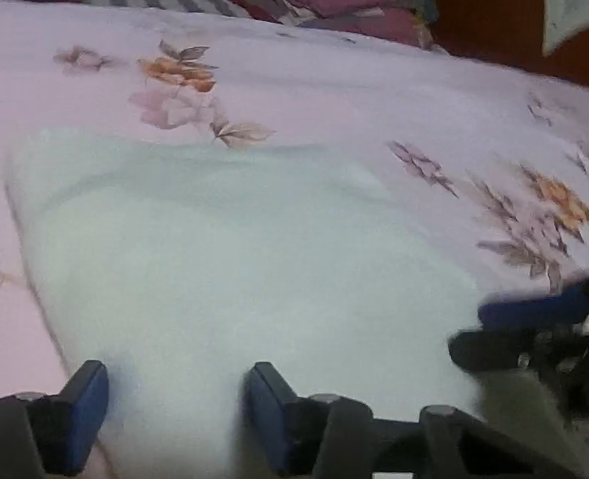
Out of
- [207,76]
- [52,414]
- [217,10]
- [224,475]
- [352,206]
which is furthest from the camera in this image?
[217,10]

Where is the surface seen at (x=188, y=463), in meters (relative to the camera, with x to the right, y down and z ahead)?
(-0.029, 0.066, 0.142)

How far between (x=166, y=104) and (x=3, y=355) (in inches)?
7.92

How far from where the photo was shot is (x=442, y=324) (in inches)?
8.46

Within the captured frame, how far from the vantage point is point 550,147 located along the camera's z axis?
0.574 metres

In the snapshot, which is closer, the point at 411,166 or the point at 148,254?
the point at 148,254

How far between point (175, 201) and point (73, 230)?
4.5 cm

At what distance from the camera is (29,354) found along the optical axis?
0.161 metres

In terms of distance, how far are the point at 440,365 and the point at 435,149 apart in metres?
0.258

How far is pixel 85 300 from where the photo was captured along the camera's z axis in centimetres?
17.0

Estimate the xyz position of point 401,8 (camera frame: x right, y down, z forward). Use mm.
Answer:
(355, -699, 1495)

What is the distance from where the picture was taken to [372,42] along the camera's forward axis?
24.21 inches

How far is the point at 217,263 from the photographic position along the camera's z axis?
0.197 m

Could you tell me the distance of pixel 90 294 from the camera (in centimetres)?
17.2

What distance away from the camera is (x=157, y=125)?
0.293 metres

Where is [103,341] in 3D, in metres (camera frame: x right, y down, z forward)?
(-0.062, 0.034, 0.162)

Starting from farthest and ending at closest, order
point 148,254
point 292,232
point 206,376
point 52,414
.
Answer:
point 292,232
point 148,254
point 206,376
point 52,414

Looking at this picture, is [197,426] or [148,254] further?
[148,254]

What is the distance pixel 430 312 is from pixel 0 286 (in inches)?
6.87

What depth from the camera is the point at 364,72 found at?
0.497 m

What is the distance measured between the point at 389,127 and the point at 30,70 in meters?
0.273

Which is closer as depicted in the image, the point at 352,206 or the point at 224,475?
the point at 224,475

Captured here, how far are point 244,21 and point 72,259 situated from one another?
1.367 feet
